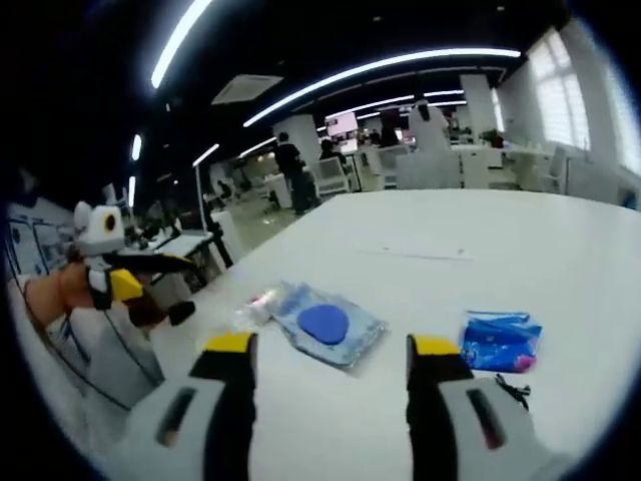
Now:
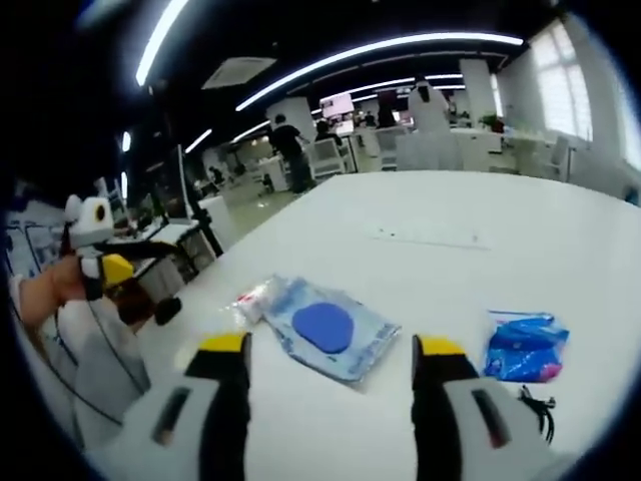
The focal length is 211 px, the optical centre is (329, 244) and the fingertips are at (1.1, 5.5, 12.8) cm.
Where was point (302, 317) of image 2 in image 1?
[306, 316]
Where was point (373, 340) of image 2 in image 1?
[363, 332]
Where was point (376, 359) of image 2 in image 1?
[365, 347]
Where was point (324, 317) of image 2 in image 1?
[324, 315]
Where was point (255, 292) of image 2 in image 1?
[266, 295]
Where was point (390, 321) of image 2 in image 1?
[379, 318]
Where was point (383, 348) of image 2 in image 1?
[372, 339]
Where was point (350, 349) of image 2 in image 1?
[345, 340]
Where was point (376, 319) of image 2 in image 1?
[368, 317]
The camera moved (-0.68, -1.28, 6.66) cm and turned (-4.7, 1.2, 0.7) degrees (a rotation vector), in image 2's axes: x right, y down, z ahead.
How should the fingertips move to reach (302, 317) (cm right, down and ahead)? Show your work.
Match in image 1: (306, 316)
Lens distortion: small
With the camera's turn undone = (306, 316) rotated by (4.7, -1.2, -0.7) degrees = (303, 298)
Shift in y = 298 - 317 = -19 px
Pixels from centre = 298 - 244 = 54 px
Depth = (focal length * move down - pixels from centre * move ahead) / shift = (211 * (-1.28) - 54 * 6.66) / (-19) = (-270.08 - 359.64) / (-19) = -629.72 / (-19) = 33.1 cm
Right of the camera ~ -4.4 cm
Down from the camera ~ 12.0 cm
Offset = (right, down, depth) - fingertips = (-4.4, 12.0, 33.1) - (1.1, 5.5, 12.8) = (-5.5, 6.5, 20.3) cm
Between the fingers? no
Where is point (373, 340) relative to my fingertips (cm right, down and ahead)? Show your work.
Match in image 1: (363, 332)
Lens distortion: small
With the camera's turn undone = (363, 332) rotated by (4.7, -1.2, -0.7) degrees = (358, 312)
Shift in y = 312 - 340 = -28 px
Pixels from centre = 312 - 244 = 68 px
Depth = (focal length * move down - pixels from centre * move ahead) / shift = (211 * (-1.28) - 68 * 6.66) / (-28) = (-270.08 - 452.88) / (-28) = -722.96 / (-28) = 25.8 cm
Right of the camera ~ 5.9 cm
Down from the camera ~ 12.8 cm
Offset = (right, down, depth) - fingertips = (5.9, 12.8, 25.8) - (1.1, 5.5, 12.8) = (4.8, 7.3, 13.0) cm
Between the fingers? no
